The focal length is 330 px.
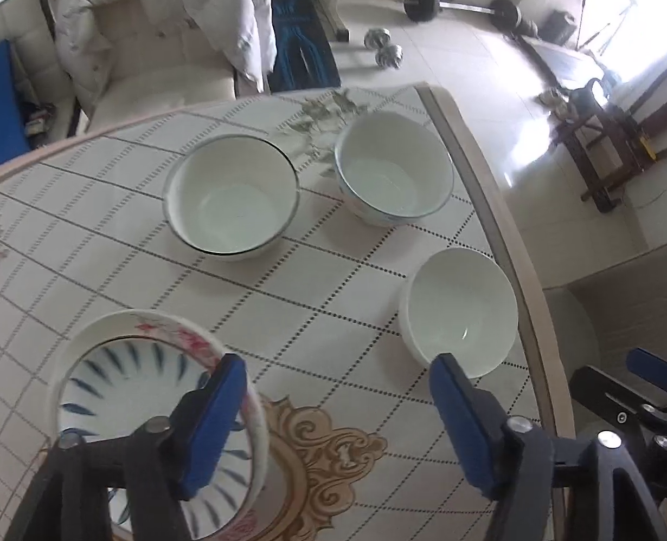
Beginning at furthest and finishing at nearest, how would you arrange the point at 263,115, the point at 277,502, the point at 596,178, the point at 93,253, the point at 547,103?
the point at 547,103 > the point at 596,178 > the point at 263,115 > the point at 93,253 > the point at 277,502

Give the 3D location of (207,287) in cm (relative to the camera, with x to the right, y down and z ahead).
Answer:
(-11.2, 1.5, 28.1)

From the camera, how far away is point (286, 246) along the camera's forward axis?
0.994 feet

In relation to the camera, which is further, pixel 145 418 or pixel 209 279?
pixel 209 279

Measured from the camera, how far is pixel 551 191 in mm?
1323

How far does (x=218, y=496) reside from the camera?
0.679 ft

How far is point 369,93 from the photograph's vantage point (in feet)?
1.223

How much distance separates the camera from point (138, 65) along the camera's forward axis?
2.089 ft

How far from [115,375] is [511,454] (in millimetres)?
277

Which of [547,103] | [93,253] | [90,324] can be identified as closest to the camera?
[90,324]

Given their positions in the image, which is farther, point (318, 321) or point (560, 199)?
point (560, 199)

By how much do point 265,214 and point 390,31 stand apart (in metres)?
1.750

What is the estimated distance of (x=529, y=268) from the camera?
0.341 metres

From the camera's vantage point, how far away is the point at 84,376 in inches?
8.16

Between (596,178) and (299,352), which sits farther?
(596,178)

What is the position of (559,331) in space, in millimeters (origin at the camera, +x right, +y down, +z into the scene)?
(519, 139, 628)

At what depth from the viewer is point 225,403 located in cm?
9.5

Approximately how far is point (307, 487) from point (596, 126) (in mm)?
2071

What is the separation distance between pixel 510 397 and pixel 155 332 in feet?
1.111

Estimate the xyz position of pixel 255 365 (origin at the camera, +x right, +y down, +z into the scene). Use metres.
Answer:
(-0.066, 0.081, 0.269)

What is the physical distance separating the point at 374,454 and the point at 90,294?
1.000 feet

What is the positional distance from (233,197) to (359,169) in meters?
0.130

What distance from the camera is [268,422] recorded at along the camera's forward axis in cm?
25.8
